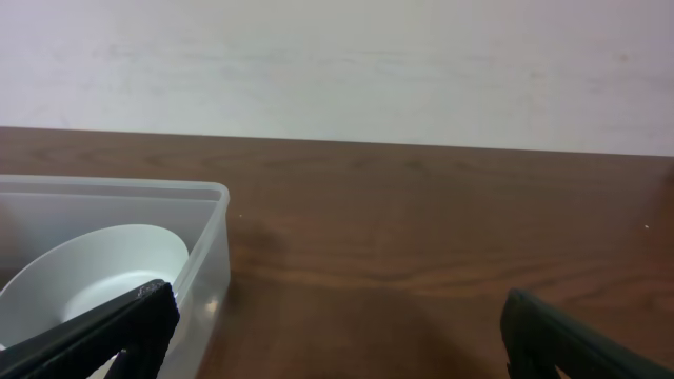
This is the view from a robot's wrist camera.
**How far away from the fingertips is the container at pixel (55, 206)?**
32.2 centimetres

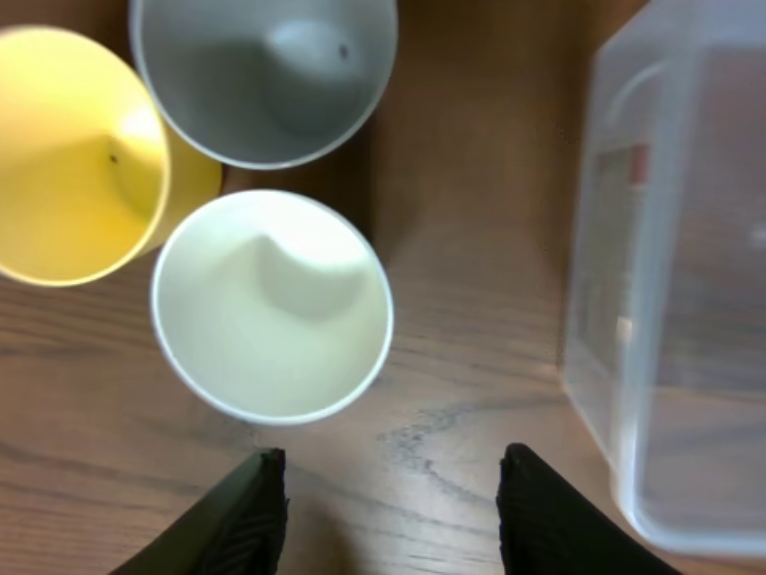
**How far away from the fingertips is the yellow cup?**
18.8 centimetres

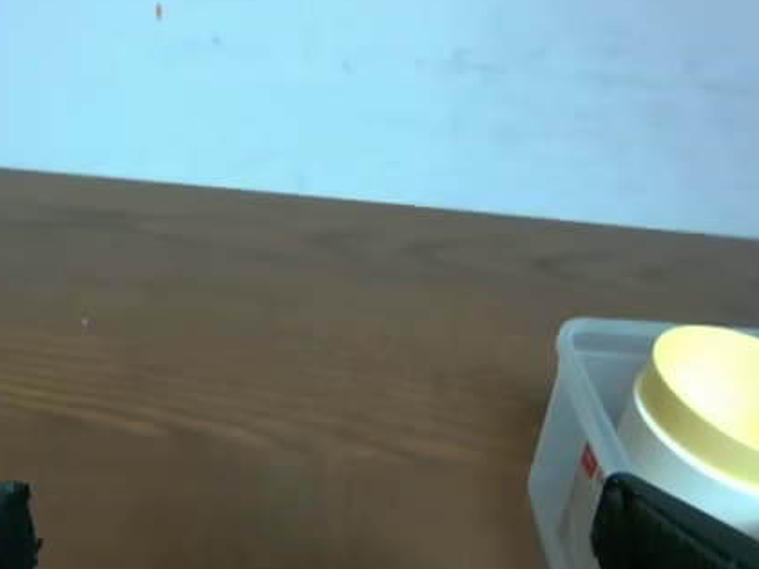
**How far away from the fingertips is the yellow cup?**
23.1 centimetres

